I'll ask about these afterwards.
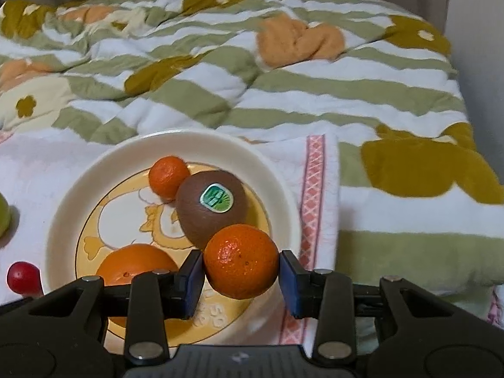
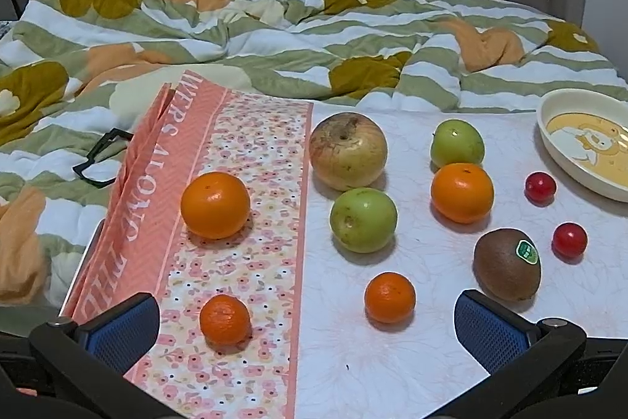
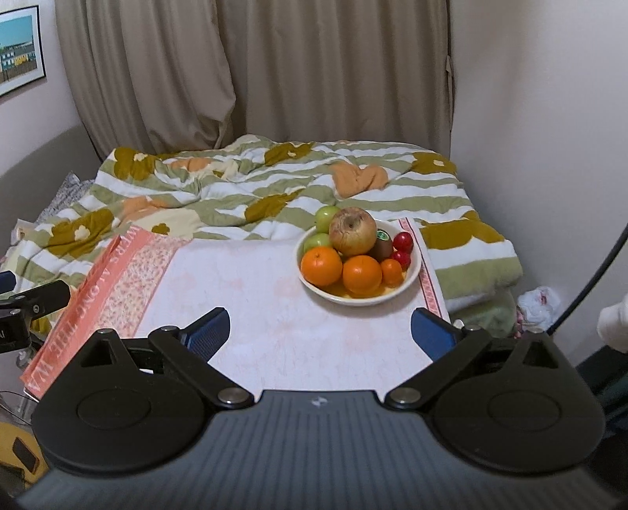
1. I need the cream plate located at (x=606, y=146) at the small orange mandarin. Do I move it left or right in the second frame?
left
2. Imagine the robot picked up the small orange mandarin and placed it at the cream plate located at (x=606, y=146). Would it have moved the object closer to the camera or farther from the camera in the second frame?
farther
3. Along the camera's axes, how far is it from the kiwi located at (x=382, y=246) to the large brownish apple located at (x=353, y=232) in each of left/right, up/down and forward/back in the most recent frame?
5.3 centimeters left; 2.1 centimeters up; 4.0 centimeters back
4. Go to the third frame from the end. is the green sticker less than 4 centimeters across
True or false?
true
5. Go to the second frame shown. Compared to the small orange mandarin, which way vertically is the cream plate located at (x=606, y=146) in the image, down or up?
up
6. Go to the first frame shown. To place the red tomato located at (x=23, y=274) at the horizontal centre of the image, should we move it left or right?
right
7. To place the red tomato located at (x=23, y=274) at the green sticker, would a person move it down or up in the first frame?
up
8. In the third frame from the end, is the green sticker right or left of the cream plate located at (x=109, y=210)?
right
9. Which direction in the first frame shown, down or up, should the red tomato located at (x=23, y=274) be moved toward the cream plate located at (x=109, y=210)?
up
